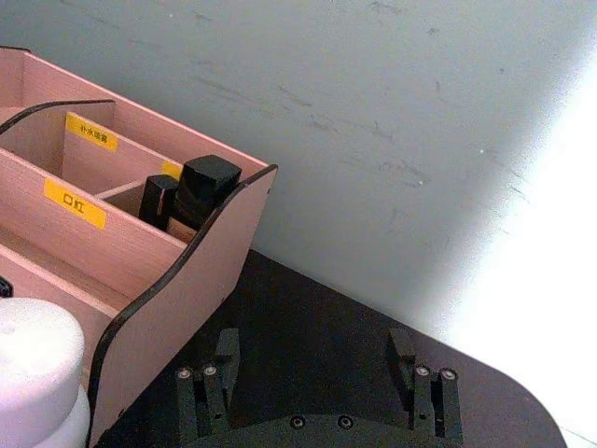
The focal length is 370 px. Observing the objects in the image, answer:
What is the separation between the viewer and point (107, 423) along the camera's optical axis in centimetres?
21.9

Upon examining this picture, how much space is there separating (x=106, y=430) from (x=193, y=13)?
383mm

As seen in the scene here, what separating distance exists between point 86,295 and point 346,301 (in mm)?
297

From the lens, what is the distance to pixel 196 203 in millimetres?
237

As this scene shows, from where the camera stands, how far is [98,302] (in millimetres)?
184

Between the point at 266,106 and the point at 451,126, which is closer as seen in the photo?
the point at 451,126

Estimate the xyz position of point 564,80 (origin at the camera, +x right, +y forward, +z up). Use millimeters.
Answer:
(234, 317, 125)

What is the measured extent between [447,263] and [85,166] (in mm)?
370

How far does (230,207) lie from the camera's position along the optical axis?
0.804 ft

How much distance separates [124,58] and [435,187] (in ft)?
1.243

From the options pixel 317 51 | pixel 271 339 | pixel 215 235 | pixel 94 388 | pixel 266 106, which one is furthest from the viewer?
pixel 266 106

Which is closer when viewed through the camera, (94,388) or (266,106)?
(94,388)

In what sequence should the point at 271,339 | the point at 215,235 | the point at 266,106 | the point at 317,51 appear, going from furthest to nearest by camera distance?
the point at 266,106 > the point at 317,51 > the point at 271,339 > the point at 215,235

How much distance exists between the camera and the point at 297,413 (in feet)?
0.921

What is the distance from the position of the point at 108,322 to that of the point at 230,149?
18.0cm

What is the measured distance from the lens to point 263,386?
0.290m

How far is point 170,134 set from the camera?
32.9 centimetres

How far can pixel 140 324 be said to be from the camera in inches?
7.69

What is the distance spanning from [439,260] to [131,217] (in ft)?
1.048

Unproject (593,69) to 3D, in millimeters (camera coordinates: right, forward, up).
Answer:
(251, 308, 131)

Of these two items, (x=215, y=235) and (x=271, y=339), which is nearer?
(x=215, y=235)

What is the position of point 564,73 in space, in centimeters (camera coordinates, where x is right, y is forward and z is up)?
(23.3, 31.5, 13.1)

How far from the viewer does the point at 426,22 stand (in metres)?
0.329
